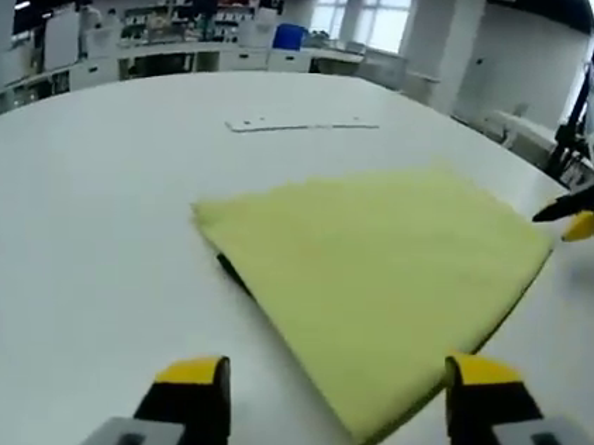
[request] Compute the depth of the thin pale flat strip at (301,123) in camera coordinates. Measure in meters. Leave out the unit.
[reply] 0.501
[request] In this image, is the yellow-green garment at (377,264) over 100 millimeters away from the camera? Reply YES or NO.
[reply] YES
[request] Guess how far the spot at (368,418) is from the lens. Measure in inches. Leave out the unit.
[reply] 4.9
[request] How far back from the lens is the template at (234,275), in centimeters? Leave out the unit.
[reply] 20.3
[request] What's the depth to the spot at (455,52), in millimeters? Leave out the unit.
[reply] 3289
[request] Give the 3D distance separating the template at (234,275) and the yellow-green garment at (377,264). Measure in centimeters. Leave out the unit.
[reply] 11.0
